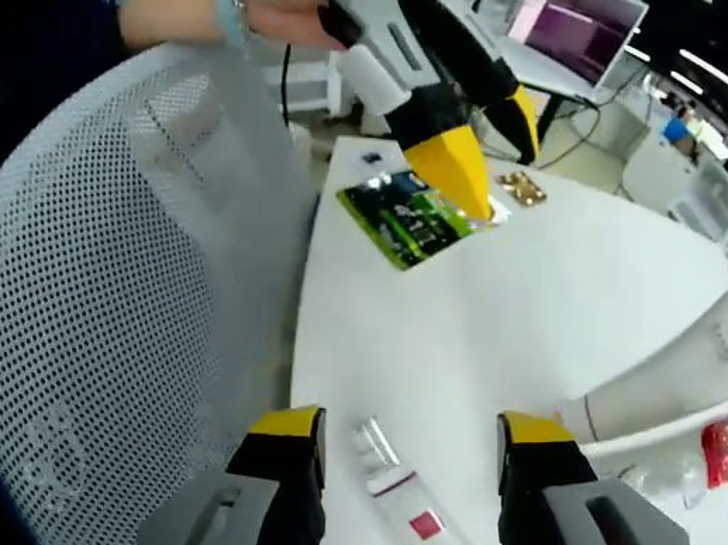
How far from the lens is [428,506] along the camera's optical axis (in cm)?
11.8

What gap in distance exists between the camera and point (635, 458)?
8.5 cm

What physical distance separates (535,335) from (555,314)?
1.45 inches

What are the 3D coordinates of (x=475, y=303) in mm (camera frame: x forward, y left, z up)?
(230, -90, -25)

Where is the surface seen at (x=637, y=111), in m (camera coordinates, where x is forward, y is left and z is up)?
(1.590, -2.461, 1.575)

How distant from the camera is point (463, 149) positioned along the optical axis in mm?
111

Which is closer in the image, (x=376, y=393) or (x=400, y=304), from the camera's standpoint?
(x=376, y=393)

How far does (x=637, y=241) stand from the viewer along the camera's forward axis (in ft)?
1.058

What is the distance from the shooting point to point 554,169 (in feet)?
6.081

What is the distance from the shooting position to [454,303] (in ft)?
0.750

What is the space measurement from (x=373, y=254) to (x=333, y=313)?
0.216 ft

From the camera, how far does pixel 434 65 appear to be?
0.104 meters

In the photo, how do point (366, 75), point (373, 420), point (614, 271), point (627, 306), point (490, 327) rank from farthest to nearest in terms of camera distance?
point (614, 271), point (627, 306), point (490, 327), point (373, 420), point (366, 75)

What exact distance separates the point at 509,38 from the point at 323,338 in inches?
30.68

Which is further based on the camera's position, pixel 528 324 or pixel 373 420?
pixel 528 324

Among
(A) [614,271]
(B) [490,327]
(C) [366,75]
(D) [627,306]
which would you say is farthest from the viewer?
(A) [614,271]

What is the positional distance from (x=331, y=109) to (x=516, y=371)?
51.38 inches

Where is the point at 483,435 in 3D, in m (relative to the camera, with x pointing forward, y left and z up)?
(0.167, -0.076, -0.111)

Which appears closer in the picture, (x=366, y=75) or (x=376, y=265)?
(x=366, y=75)

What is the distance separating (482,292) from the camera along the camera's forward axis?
0.779 ft

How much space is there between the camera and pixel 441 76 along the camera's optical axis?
4.11 inches

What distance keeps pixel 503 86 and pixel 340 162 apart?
0.231 metres

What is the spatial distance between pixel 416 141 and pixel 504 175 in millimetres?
305
